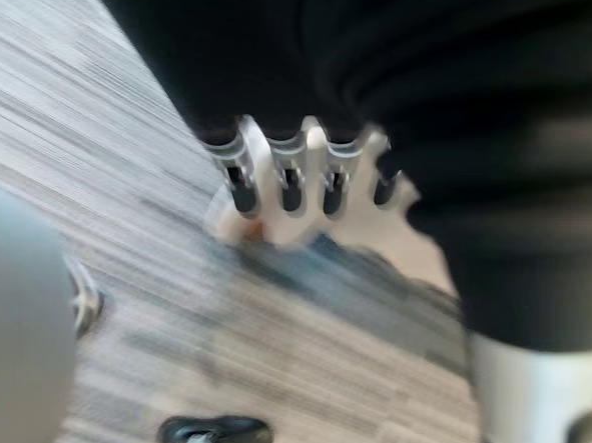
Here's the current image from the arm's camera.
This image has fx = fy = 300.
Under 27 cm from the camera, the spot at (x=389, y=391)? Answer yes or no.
no

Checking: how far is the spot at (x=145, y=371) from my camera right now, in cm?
49.3 cm

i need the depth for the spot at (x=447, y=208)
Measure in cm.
6.4 cm

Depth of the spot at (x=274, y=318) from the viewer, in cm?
57.7 cm

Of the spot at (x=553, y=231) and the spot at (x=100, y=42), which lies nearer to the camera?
the spot at (x=553, y=231)

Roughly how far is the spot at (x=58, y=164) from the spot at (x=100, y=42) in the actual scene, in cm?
23.4 cm

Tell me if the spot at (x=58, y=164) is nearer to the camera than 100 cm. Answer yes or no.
yes

